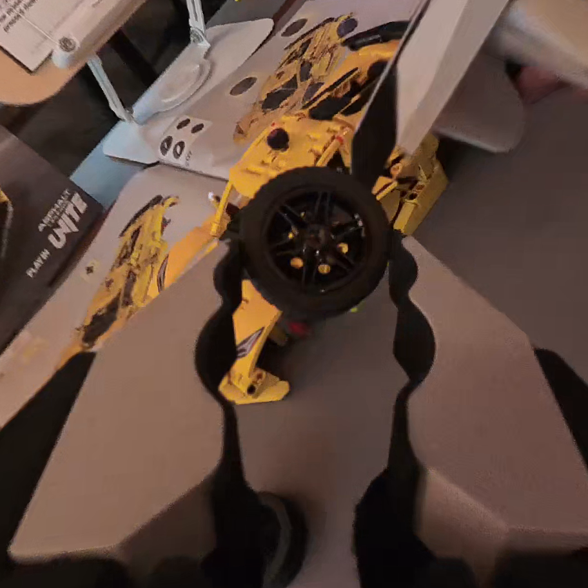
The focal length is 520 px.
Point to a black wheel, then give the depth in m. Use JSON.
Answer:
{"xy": [315, 242], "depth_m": 0.147}

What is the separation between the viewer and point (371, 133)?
0.178 meters

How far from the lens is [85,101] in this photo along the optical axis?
3358mm

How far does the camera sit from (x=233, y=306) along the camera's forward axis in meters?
0.120

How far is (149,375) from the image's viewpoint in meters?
0.089

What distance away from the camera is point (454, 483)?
0.225 feet

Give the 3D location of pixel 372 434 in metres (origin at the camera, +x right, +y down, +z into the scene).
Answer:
(0.040, 0.069, 0.252)

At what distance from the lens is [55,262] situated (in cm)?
53.1

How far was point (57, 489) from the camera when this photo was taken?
0.071 m

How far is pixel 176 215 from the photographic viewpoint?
439 millimetres
